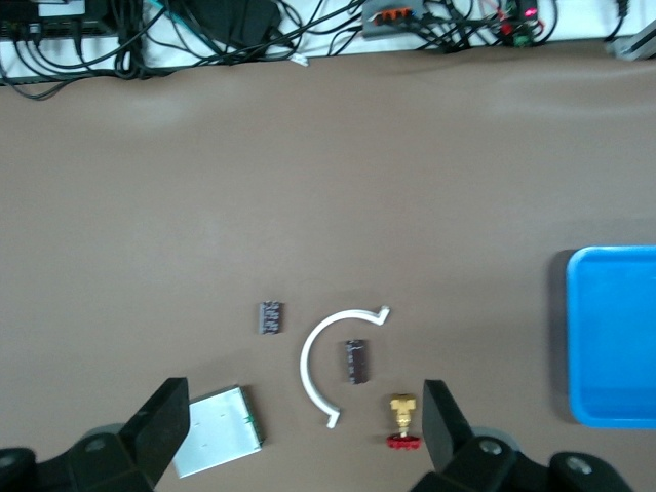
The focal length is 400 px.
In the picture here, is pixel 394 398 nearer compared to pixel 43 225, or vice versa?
pixel 394 398

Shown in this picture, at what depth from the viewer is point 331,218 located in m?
0.629

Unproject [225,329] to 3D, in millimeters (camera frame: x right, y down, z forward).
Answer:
(-162, 132, 629)

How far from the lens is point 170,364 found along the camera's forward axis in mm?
630

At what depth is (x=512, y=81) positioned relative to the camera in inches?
24.57

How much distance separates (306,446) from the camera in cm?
61.4

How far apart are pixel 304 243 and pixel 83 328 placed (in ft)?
1.259

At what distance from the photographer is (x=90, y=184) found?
0.651 metres

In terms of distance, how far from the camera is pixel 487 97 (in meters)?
0.625

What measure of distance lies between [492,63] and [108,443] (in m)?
0.700

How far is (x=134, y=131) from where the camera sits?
0.652m

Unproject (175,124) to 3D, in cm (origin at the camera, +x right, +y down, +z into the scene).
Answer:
(-24.9, -19.7, 64.9)

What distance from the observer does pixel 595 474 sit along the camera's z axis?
90 millimetres

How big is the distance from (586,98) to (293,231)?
1.657 ft

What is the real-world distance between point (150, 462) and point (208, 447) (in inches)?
21.03

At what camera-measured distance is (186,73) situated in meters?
0.652

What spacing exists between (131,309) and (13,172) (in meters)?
0.305

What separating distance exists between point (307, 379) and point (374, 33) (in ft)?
1.791

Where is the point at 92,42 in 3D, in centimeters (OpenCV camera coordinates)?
(-39.3, -34.0, 66.6)
